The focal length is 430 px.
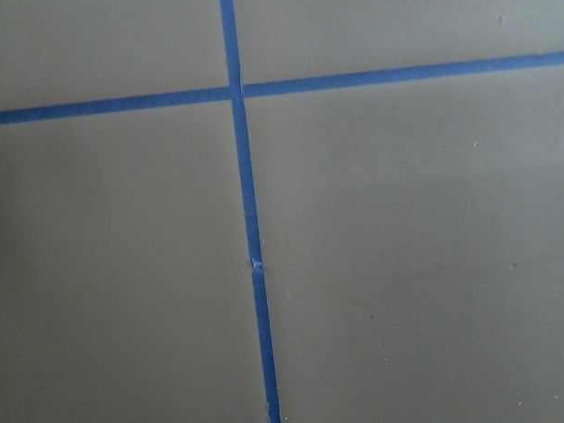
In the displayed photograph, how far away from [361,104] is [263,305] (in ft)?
0.57

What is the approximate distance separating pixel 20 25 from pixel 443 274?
0.37 m

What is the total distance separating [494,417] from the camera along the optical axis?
354mm

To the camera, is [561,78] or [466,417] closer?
[561,78]

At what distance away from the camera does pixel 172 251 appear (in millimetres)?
333

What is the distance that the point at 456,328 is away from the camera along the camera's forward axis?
345 millimetres

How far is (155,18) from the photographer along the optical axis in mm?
314

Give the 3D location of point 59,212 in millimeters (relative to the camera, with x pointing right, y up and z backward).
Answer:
(-170, -1, -327)

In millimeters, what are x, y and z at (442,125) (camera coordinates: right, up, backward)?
(123, 66, -329)

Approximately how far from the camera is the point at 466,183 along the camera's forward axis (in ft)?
1.09

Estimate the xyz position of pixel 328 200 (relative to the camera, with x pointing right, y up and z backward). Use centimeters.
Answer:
(3.7, 0.8, -33.3)

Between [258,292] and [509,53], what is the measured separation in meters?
0.27

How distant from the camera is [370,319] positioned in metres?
0.34

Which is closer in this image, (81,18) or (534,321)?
(81,18)

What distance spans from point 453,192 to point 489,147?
44 mm

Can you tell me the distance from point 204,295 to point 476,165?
0.23 meters

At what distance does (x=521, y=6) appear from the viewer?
0.32 m

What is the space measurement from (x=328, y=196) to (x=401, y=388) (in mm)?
170

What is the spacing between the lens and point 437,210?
335 millimetres

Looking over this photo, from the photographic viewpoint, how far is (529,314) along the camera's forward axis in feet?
1.13

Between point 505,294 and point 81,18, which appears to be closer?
point 81,18
